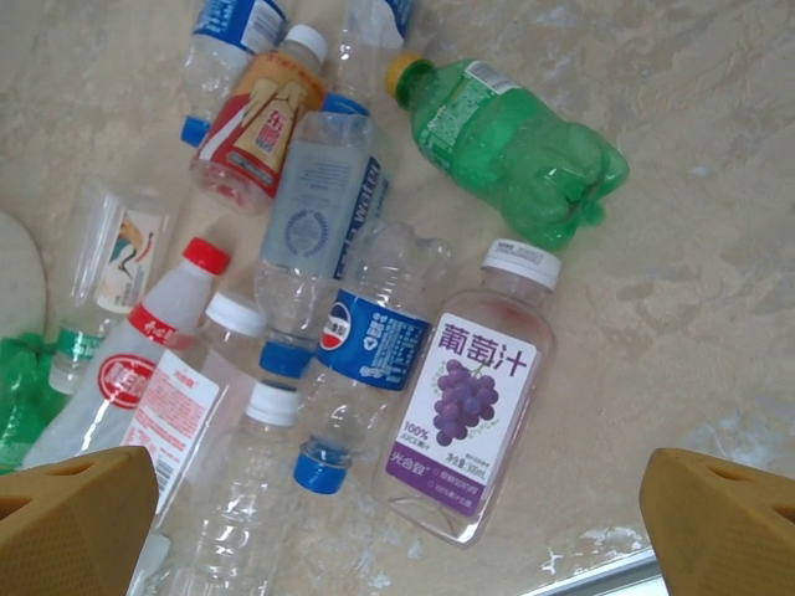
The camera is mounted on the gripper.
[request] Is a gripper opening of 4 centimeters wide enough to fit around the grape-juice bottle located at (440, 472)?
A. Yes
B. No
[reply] B
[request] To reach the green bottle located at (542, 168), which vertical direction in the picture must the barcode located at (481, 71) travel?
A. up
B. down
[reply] B
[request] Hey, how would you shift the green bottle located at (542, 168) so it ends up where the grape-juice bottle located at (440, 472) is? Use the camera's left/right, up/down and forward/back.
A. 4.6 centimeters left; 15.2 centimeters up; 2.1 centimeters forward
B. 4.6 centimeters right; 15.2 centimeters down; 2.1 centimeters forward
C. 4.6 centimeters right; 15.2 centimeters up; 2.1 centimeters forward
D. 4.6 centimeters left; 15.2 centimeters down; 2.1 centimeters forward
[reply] D
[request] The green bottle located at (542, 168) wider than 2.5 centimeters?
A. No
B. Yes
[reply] B
